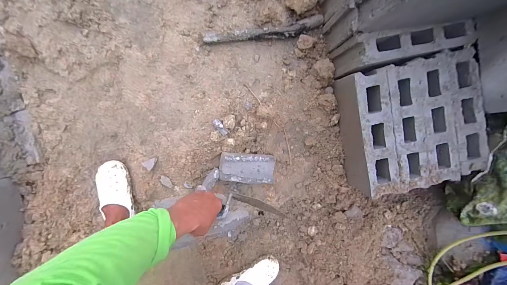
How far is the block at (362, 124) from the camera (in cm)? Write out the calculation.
Opposite edges: (361, 73), (368, 197)
Real span ≈ 43.6 cm
Span in the image = √((368 − 361)² + (197 − 73)²) = 124 px
Focal length ≈ 230 px
Distance from the camera = focal length × real span ÷ span in the image = 230 × 43.6 ÷ 124 = 80.9 cm
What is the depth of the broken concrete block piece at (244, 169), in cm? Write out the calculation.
Opposite edges: (219, 166), (274, 169)
Real span ≈ 20.0 cm
Span in the image = √((274 − 219)² + (169 − 166)²) = 55 px
Distance from the camera = focal length × real span ÷ span in the image = 230 × 20.0 ÷ 55 = 83.6 cm
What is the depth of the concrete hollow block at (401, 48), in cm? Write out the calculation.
Opposite edges: (332, 59), (474, 23)
Real span ≈ 48.4 cm
Span in the image = √((474 − 332)² + (59 − 23)²) = 146 px
Distance from the camera = focal length × real span ÷ span in the image = 230 × 48.4 ÷ 146 = 76.2 cm
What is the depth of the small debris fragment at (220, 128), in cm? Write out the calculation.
Opposite edges: (214, 119), (226, 135)
Real span ≈ 7.1 cm
Span in the image = √((226 − 214)² + (135 − 119)²) = 20 px
Distance from the camera = focal length × real span ÷ span in the image = 230 × 7.1 ÷ 20 = 81.7 cm
